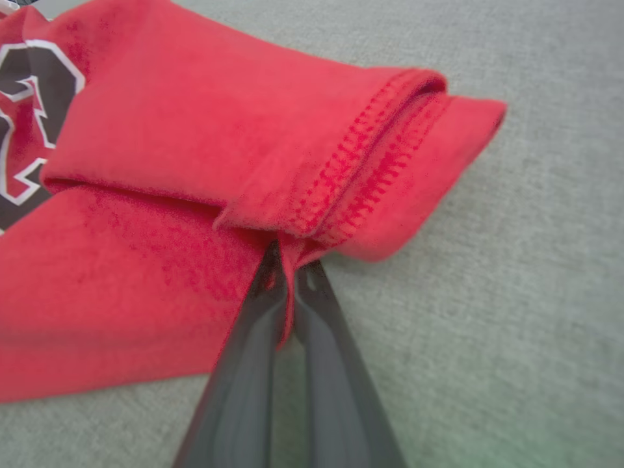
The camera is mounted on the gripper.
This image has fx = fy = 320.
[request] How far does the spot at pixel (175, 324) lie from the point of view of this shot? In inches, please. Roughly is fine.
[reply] around 3 in
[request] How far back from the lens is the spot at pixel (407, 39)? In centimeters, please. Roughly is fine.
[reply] around 16 cm
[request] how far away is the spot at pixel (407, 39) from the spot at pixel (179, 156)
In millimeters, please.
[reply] around 134 mm
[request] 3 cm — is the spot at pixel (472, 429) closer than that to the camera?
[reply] nope
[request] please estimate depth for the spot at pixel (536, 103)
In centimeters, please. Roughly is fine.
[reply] around 12 cm
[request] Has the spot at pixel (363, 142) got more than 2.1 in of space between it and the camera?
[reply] yep
